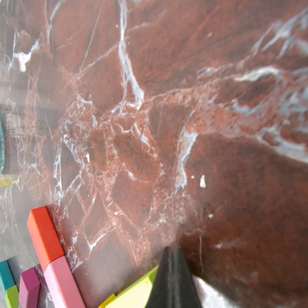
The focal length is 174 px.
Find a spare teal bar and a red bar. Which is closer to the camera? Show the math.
Spare teal bar: pixel (4, 275), depth ≈ 33.4 cm
Red bar: pixel (44, 234), depth ≈ 18.6 cm
Depths: 18.6 < 33.4
Answer: red bar
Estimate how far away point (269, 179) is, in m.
0.069
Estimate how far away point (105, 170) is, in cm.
13.1
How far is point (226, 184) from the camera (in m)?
0.079
